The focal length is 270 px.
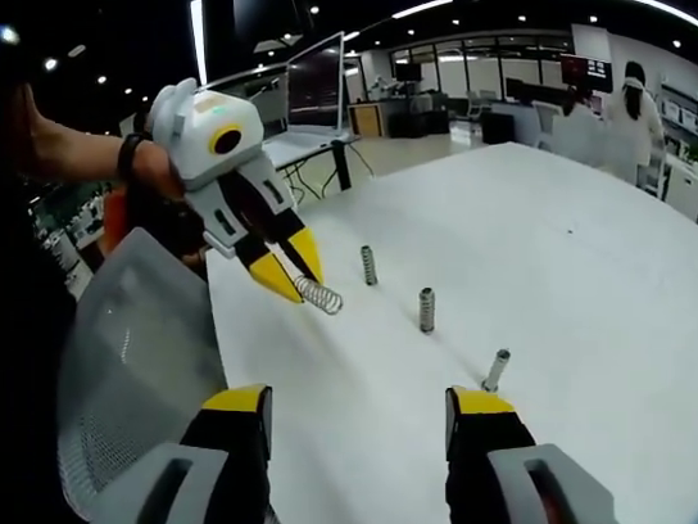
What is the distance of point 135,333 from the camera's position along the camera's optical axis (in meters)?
0.250

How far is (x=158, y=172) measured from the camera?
0.680 feet

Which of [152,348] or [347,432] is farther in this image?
[152,348]

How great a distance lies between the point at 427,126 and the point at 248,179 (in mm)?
5260

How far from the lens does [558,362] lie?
20.9 centimetres

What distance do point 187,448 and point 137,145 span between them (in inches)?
12.08

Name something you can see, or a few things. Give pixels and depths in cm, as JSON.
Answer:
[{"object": "bare pin", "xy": [493, 370], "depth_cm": 19.3}]

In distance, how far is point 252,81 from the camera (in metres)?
4.979

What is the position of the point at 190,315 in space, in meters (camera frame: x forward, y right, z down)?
(0.373, -0.252, 0.082)

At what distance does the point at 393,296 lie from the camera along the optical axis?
34.5 cm

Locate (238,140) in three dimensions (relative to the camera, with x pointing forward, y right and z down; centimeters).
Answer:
(17.7, -8.3, -9.1)

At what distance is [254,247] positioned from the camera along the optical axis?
202 mm

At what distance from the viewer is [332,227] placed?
53.0 cm

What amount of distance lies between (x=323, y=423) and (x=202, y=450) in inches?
7.67

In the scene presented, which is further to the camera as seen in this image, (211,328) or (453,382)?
(211,328)

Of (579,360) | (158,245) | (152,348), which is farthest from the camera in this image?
(158,245)

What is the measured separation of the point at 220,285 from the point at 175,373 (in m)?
0.201

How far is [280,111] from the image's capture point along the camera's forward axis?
5200mm
